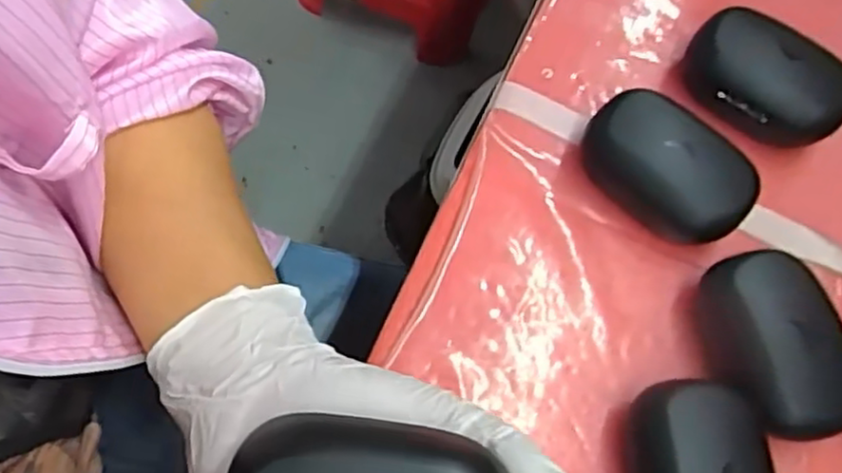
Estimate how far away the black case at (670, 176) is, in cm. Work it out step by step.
Opposite edges: (595, 113), (742, 222)
Physical size ~ 9.2 cm
Size in pixels = sqrt((742 - 595)**2 + (222 - 113)**2) = 183 px
Focal length ~ 680 px
Distance from the camera = focal length * physical size / size in pixels = 680 * 9.2 / 183 = 34.2 cm
